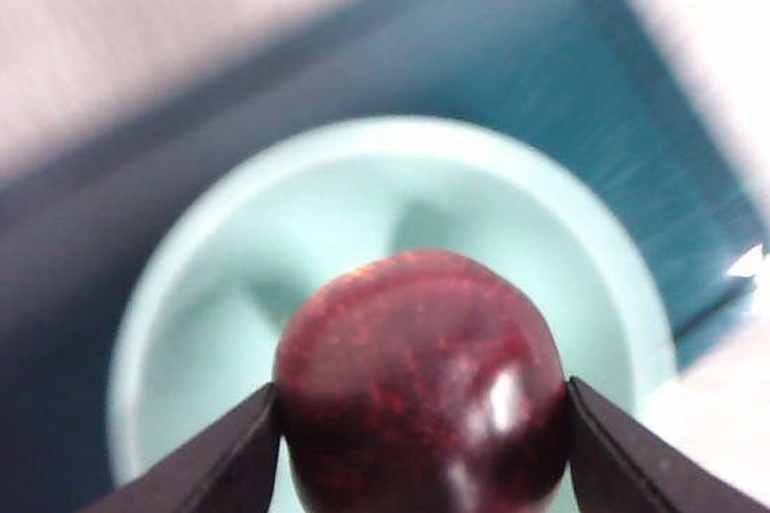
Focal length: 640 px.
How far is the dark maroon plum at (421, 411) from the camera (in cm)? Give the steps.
Real size ≈ 4.8 cm
Endpoints: (287, 440), (564, 382)
Apparent size = √((564 − 287)² + (440 − 382)²) = 283 px
Depth = focal length × real size / apparent size = 640 × 4.8 / 283 = 10.9 cm
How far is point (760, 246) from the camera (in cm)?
23.1
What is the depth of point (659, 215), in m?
0.228
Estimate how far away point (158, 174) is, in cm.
20.3
